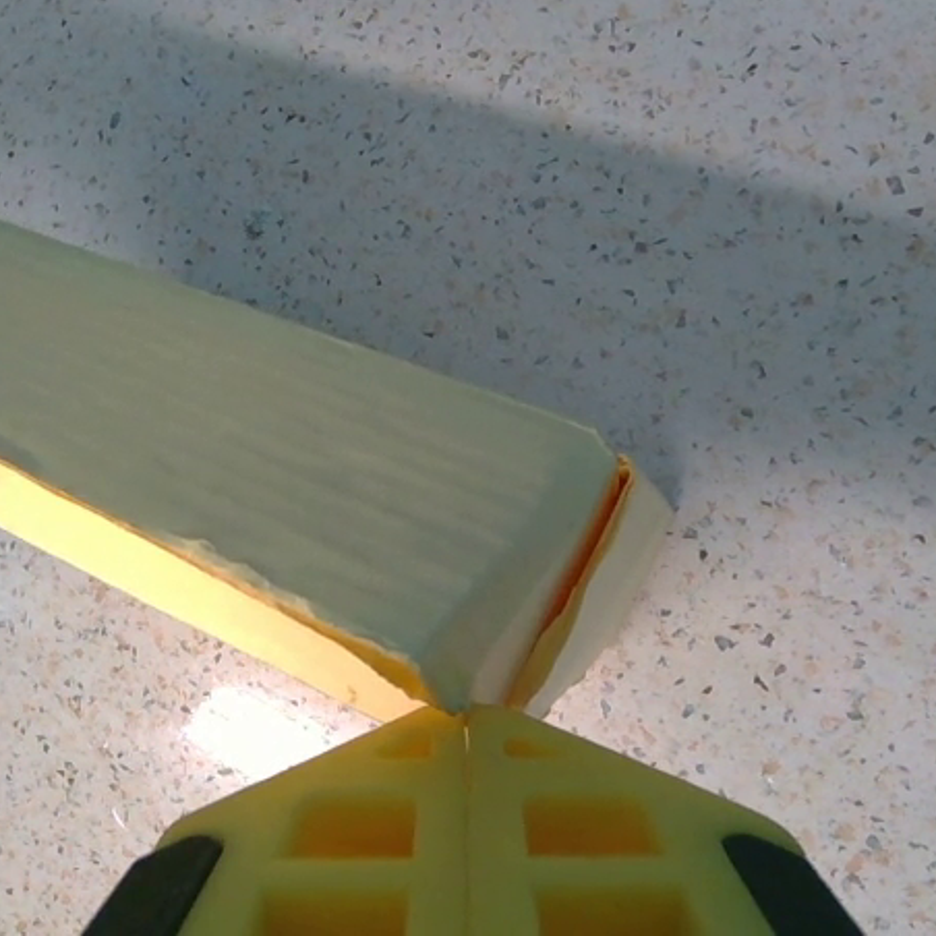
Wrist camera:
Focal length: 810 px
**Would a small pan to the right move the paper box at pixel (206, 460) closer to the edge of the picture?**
yes

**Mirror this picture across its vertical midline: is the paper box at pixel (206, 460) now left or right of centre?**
right

